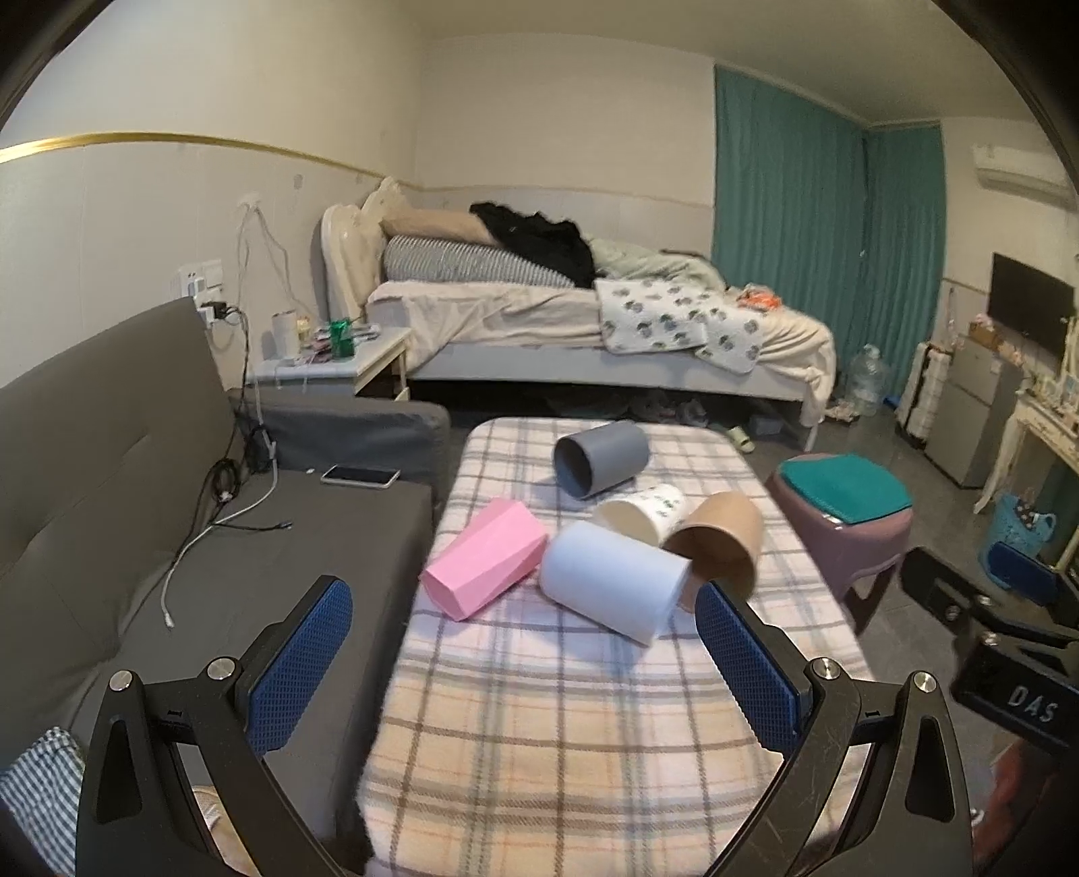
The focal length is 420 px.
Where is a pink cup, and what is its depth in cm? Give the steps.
Location: (500, 546)
Endpoints: (461, 532), (508, 587)
Apparent span = √((508 − 461)² + (587 − 532)²) = 72 px
True span ≈ 5.6 cm
Depth = focal length × true span / apparent span = 420 × 5.6 / 72 = 32.7 cm
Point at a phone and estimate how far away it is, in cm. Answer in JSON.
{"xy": [357, 476], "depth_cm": 83.7}
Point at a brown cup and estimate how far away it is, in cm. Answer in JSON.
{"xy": [725, 525], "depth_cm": 28.8}
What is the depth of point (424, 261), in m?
1.542
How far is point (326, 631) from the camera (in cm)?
8.8
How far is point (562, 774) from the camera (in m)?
0.202
